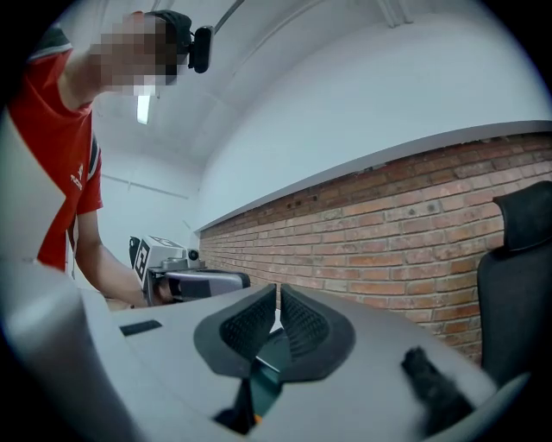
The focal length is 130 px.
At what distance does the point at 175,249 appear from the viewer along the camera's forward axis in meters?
0.176

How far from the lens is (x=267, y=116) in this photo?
3.592 ft

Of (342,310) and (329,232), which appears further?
(329,232)

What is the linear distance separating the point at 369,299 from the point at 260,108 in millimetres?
2008

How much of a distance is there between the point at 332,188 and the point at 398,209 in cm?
33.8

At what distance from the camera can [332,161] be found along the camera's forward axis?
1.796ft

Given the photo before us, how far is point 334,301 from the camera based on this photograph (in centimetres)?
7.2

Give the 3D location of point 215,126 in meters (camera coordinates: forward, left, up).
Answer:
(1.942, 1.128, 1.715)

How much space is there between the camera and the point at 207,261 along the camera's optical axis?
1.947m

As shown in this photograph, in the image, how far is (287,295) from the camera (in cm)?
9.4

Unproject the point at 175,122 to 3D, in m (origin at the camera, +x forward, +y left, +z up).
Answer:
(1.711, 1.893, 1.835)

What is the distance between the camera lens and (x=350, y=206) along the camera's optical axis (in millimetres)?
582

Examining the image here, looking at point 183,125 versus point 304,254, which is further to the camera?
point 183,125

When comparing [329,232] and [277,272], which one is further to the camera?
[277,272]

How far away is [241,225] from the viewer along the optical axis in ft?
4.241

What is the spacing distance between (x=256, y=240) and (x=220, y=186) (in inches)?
39.13

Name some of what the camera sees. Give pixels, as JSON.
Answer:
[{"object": "orange handle", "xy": [257, 419]}]

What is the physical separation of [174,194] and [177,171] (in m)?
0.554
